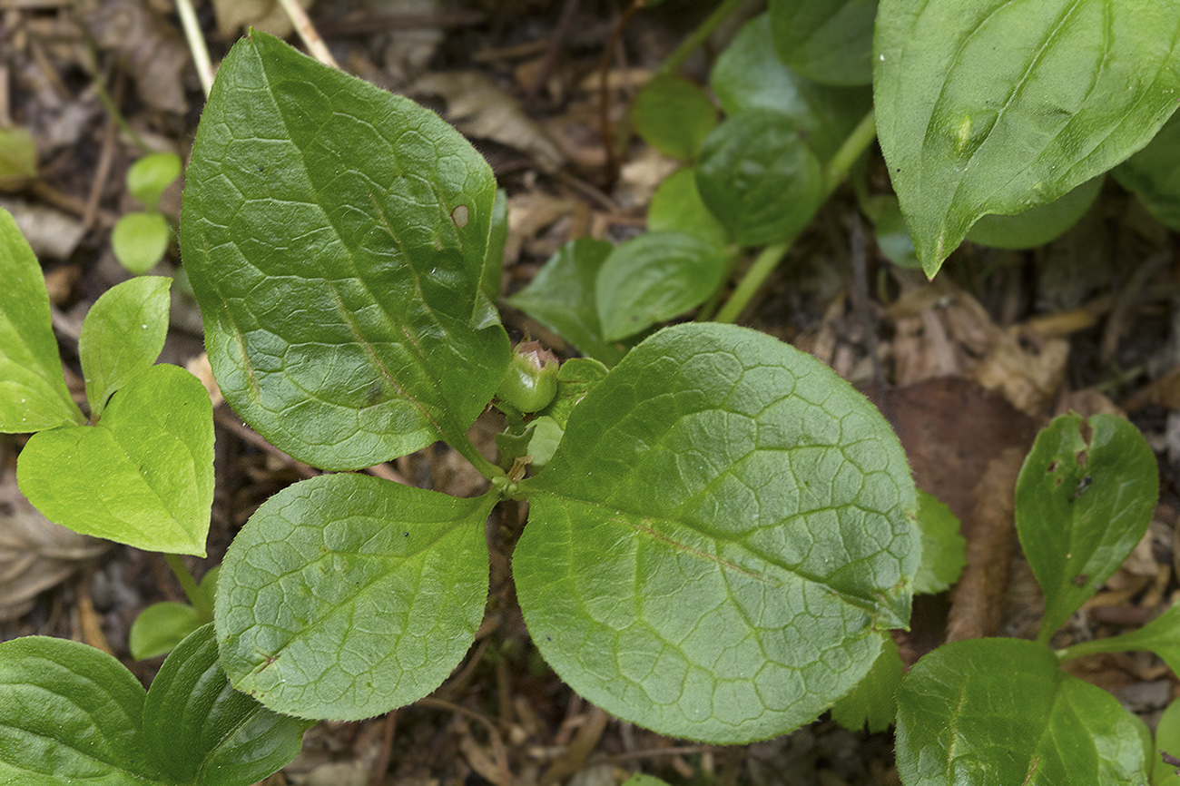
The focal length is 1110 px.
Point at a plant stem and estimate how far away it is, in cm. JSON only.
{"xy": [780, 250], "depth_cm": 18.3}
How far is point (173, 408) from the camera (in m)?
0.133
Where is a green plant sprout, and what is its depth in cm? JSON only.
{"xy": [146, 222], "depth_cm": 18.7}
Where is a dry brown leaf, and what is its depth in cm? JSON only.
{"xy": [491, 114], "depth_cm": 20.7}
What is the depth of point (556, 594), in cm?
13.4
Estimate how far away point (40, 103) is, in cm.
21.2
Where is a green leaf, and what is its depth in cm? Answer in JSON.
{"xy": [340, 262], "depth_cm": 13.6}
